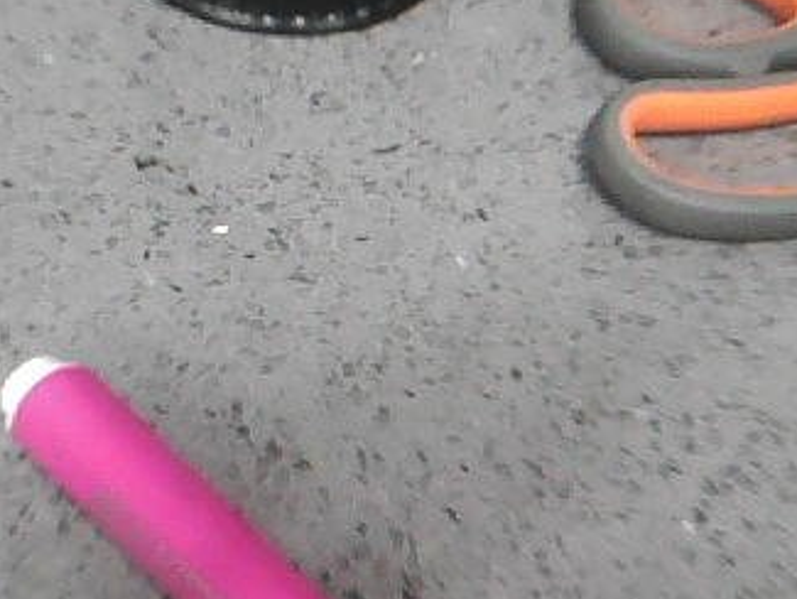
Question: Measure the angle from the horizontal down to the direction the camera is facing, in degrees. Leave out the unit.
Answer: 59

